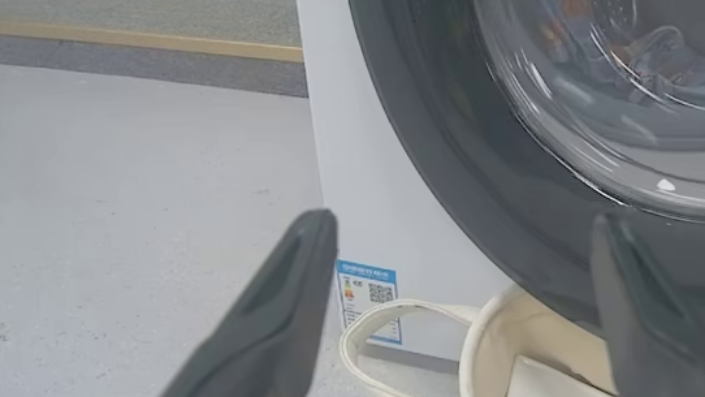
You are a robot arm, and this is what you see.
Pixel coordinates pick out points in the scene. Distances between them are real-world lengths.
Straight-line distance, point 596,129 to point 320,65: 23.8cm.
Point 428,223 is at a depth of 59.6cm.
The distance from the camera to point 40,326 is 90.3cm.
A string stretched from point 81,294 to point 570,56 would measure 74.3cm.
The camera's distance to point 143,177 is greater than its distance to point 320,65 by 66.3cm.
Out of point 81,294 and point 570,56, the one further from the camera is point 81,294.
